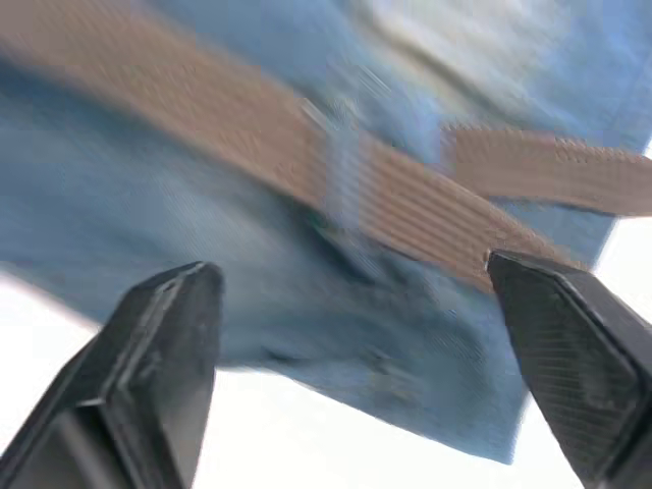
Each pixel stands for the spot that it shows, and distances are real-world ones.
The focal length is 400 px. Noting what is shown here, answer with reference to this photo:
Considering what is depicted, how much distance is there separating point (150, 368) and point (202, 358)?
0.071 ft

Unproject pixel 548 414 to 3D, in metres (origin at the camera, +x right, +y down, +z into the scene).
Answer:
(0.044, 0.035, 0.076)

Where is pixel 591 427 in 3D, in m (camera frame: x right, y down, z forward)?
(0.045, 0.032, 0.064)

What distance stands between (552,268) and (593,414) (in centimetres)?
2.6

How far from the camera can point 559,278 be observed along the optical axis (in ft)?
0.24

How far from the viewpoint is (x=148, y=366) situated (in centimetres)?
6.0

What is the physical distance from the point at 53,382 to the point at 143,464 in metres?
0.02

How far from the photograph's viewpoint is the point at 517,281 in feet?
0.28

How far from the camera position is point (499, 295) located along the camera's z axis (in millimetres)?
96

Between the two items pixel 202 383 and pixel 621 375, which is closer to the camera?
pixel 621 375

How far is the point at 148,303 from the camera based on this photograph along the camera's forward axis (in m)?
0.07

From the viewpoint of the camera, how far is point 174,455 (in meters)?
0.07

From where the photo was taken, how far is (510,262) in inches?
3.45

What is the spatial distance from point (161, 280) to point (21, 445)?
0.03 m

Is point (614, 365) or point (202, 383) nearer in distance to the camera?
point (614, 365)

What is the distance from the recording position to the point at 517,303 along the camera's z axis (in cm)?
8.6

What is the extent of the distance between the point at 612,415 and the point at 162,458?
2.80 inches

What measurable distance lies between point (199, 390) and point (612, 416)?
0.235 feet

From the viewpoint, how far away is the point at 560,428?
0.235 feet

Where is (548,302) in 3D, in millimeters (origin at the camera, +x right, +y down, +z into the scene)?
(43, 13, 74)
